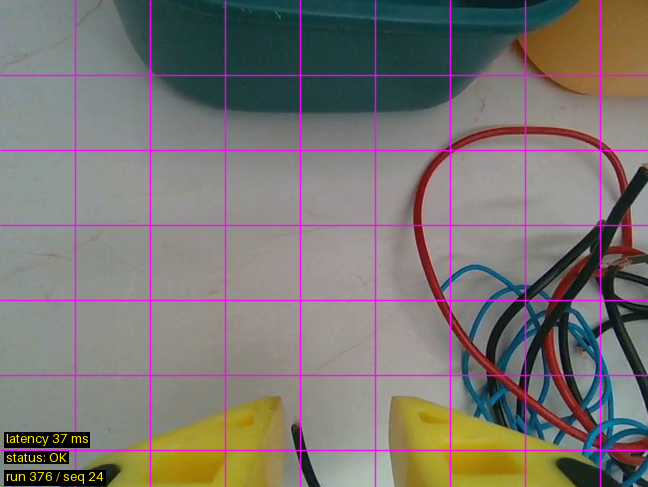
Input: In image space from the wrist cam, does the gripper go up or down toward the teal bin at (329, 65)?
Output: up
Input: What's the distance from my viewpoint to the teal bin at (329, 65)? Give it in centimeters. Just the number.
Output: 12.9
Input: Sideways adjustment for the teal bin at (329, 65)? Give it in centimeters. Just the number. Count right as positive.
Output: -0.2
